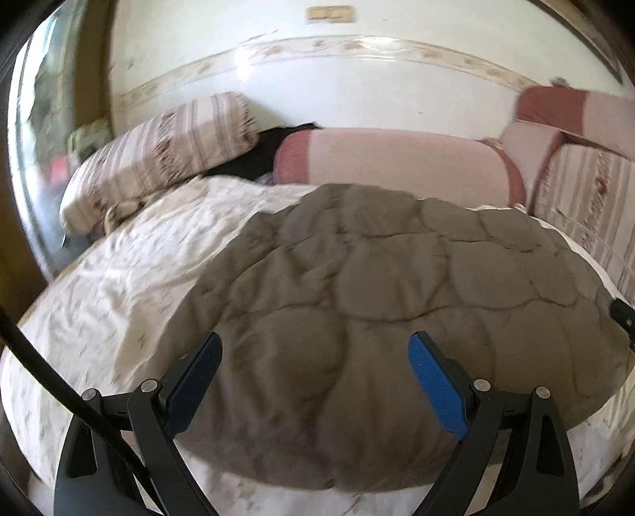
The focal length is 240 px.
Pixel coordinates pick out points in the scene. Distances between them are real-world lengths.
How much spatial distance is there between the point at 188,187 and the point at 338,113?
592 mm

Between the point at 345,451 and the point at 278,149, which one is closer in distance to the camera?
the point at 345,451

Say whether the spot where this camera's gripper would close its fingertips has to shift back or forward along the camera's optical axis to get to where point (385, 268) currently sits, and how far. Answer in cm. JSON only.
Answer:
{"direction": "forward", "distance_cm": 5.7}

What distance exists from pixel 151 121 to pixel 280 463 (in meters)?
1.000

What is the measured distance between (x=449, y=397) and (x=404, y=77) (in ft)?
3.316

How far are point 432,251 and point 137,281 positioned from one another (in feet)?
1.415

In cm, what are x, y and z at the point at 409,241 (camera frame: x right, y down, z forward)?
(8.8, -2.3, 21.9)

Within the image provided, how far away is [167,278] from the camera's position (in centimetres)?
33.6

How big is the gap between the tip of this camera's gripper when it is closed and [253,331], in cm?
4.9

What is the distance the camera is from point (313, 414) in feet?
0.366

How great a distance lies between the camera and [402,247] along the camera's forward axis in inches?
8.34

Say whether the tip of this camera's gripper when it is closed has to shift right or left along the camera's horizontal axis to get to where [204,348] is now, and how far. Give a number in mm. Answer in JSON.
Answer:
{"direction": "left", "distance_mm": 47}

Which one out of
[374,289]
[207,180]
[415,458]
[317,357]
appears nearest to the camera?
[415,458]

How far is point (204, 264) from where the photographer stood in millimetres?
373

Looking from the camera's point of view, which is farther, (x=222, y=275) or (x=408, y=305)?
(x=222, y=275)

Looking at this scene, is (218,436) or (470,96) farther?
(470,96)

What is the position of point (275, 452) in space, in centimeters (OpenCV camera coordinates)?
(-2.2, 9.9, 9.9)

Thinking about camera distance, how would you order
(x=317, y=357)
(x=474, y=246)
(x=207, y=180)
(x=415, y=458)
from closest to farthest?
(x=415, y=458), (x=317, y=357), (x=474, y=246), (x=207, y=180)

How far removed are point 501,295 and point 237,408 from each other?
0.200 meters

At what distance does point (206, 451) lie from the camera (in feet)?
0.332

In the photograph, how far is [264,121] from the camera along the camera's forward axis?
818mm

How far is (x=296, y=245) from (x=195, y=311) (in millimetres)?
118

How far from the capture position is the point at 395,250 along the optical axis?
0.682 feet

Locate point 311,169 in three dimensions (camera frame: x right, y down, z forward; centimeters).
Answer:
(-1.2, -25.9, 62.9)

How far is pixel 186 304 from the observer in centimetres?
17.8

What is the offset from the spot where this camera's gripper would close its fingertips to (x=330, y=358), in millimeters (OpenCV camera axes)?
(8, 20, 5)

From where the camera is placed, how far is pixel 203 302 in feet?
0.596
